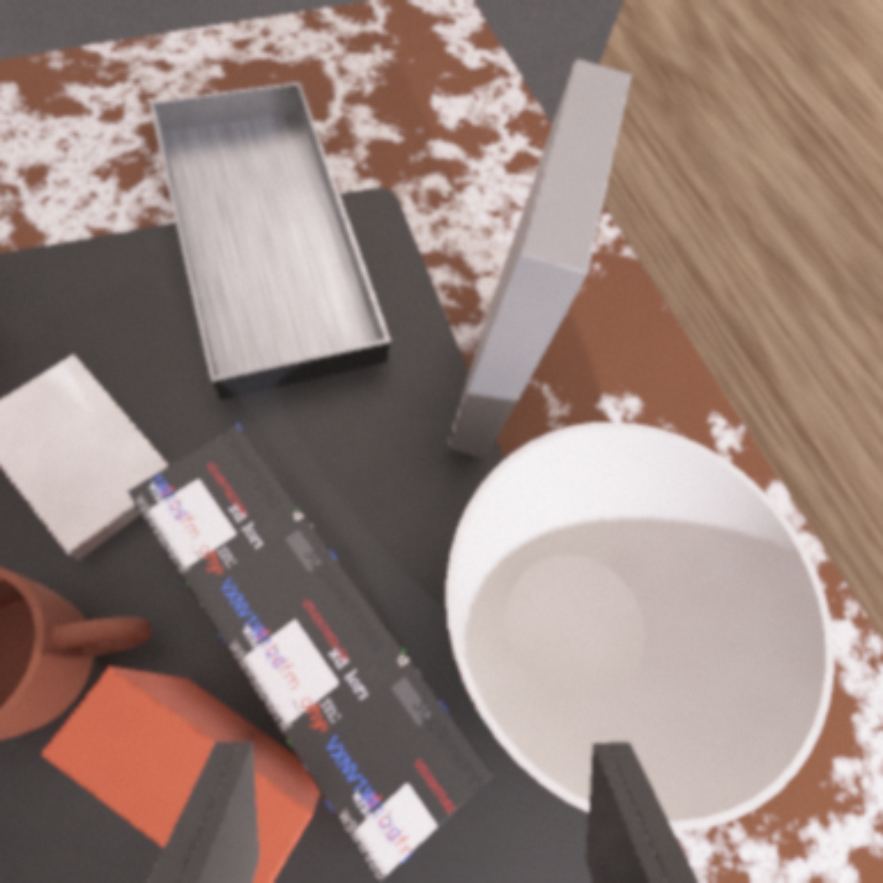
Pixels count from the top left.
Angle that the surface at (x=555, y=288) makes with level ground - 90 degrees
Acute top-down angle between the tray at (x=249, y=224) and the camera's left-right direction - 71 degrees
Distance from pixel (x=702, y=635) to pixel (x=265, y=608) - 220 mm
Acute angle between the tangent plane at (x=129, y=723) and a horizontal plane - 0 degrees
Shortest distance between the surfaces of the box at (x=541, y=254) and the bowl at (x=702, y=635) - 25 mm
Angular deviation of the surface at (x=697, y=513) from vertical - 23 degrees
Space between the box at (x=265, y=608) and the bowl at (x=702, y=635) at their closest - 11 mm
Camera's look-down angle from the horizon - 66 degrees
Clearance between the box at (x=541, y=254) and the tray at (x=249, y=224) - 52 mm
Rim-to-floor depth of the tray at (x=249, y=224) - 23 mm
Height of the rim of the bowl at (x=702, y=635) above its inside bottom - 84 mm
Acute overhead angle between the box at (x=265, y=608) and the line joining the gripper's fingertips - 52 degrees
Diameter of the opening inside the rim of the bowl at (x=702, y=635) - 161 mm
